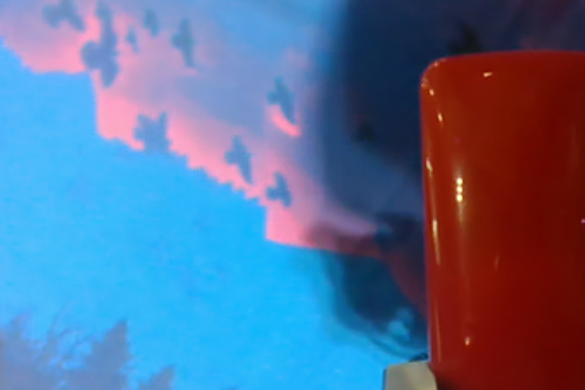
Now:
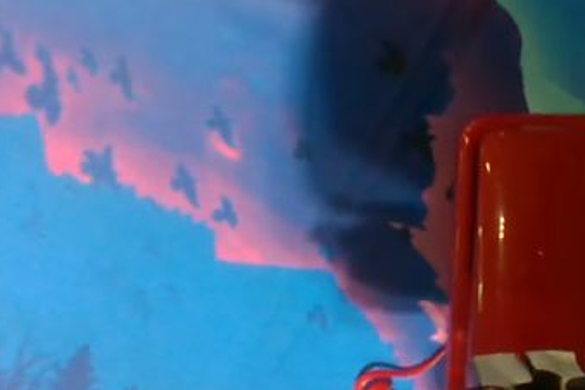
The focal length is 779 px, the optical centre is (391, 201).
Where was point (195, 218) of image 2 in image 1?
[248, 194]
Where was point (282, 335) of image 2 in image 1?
[329, 324]
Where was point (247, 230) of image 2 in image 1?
[301, 211]
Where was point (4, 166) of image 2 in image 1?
[53, 125]
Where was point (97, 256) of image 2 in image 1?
[143, 226]
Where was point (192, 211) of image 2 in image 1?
[245, 187]
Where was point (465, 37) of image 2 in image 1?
[545, 25]
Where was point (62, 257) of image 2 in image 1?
[107, 225]
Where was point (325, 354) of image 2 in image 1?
[373, 347]
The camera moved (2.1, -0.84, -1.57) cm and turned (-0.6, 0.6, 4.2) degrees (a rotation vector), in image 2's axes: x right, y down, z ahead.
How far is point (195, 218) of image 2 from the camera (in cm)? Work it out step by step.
In image 1: (248, 194)
Lens distortion: small
Without the rotation = (248, 194) rotated by (0.6, -0.6, -4.2) degrees = (239, 197)
Parallax in x = 239 - 195 = 44 px
Pixels from centre = 239 - 391 = -152 px
Depth = (focal length · move right - pixels from centre · move ahead) / parallax = (779 · 2.1 - (-152) · (-1.57)) / 44 = (1635.9 - 238.64) / 44 = 1397.26 / 44 = 31.8 cm
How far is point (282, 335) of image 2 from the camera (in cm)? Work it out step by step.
In image 1: (329, 324)
Lens distortion: small
Without the rotation = (329, 324) rotated by (0.6, -0.6, -4.2) degrees = (330, 320)
Parallax in x = 330 - 282 = 48 px
Pixels from centre = 330 - 391 = -61 px
Depth = (focal length · move right - pixels from centre · move ahead) / parallax = (779 · 2.1 - (-61) · (-1.57)) / 48 = (1635.9 - 95.77) / 48 = 1540.13 / 48 = 32.1 cm
